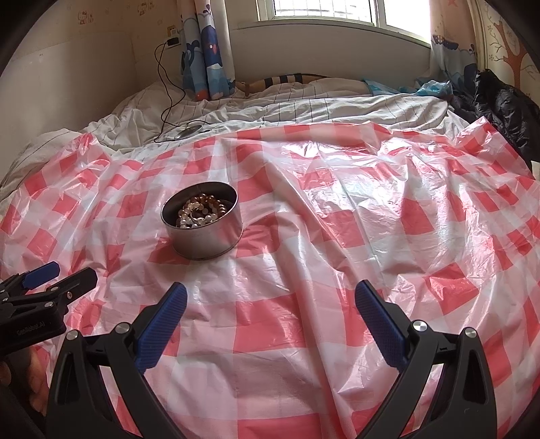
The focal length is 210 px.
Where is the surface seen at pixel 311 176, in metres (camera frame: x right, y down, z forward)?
(0.063, -0.080, 0.320)

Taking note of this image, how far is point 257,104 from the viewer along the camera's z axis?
716 millimetres

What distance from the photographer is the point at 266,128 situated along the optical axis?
451mm

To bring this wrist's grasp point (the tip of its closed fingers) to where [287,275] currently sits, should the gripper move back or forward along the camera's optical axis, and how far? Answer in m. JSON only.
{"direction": "forward", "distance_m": 0.065}

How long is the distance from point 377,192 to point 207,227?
0.752 feet

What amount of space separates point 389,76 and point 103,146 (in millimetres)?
1340

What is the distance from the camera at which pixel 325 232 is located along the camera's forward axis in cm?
21.6

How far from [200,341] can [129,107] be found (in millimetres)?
874

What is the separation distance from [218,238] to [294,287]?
0.328 ft

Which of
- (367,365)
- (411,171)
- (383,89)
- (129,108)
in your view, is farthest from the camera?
(383,89)

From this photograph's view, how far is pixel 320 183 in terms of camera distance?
0.986ft

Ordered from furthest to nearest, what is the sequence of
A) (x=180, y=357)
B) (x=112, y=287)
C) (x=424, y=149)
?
(x=424, y=149), (x=112, y=287), (x=180, y=357)

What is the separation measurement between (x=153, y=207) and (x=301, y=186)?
23.7cm

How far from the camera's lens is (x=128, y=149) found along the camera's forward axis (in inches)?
23.38

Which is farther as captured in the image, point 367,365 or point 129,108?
point 129,108

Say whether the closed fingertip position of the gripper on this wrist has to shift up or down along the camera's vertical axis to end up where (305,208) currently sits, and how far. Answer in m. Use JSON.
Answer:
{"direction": "up", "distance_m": 0.058}

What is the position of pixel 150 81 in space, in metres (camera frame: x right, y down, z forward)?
(-0.681, -0.819, 0.807)

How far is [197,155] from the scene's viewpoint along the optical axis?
0.43 meters

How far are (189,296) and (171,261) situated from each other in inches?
2.33

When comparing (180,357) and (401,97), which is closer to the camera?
(180,357)

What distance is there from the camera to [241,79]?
85.3 cm

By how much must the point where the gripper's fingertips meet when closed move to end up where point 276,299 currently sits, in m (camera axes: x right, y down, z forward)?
(0.004, 0.029, 0.052)

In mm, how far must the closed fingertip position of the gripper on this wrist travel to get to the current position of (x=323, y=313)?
49

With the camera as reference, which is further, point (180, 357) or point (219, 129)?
point (219, 129)

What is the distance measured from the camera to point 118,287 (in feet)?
0.65

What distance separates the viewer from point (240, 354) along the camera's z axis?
0.457 feet

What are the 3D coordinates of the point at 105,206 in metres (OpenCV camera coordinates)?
(-0.329, -0.041, 0.313)
